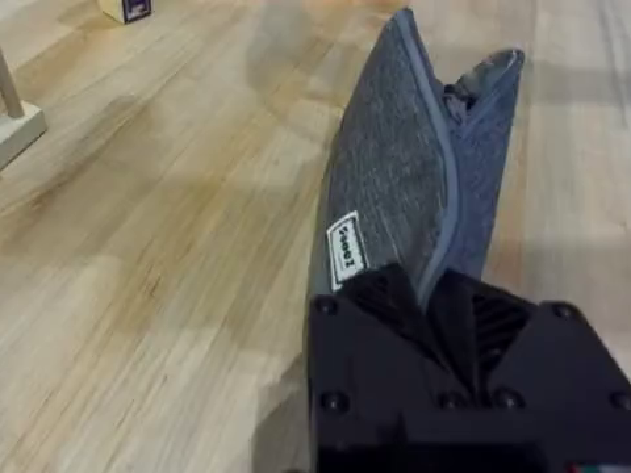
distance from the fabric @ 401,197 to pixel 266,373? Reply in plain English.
Best guess: 4.1 in.
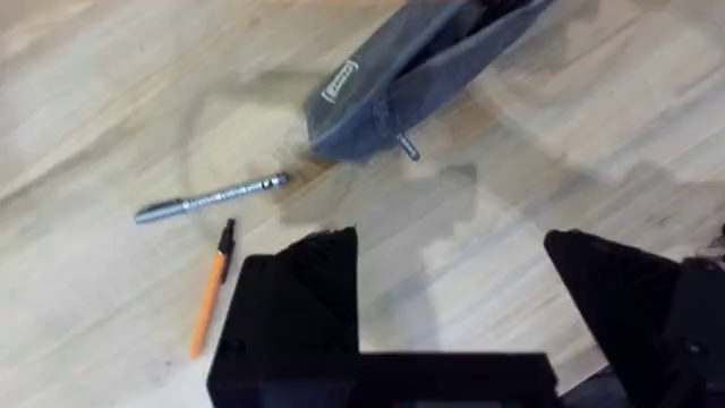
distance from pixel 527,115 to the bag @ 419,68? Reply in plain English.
Best guess: 6.4 in.
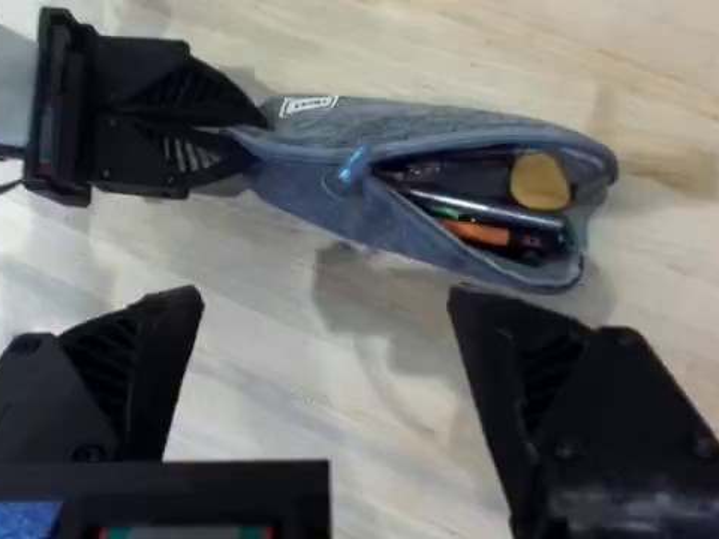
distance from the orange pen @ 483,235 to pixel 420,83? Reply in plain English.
Best guess: 4.6 in.
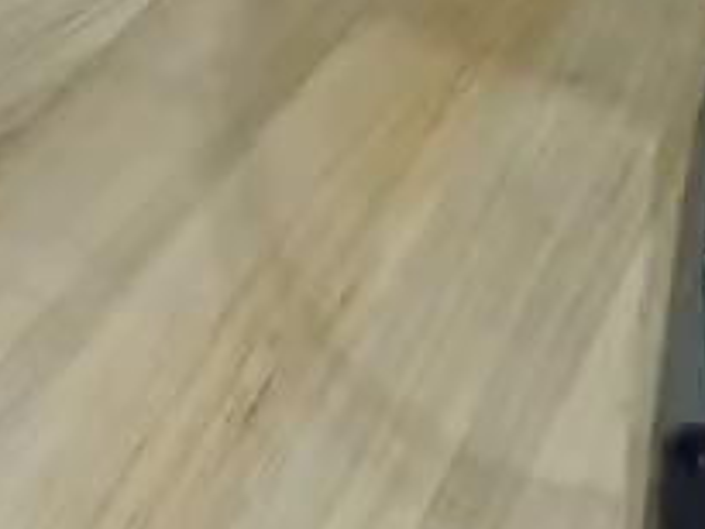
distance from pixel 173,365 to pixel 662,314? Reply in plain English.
Best guess: 4.0 in.
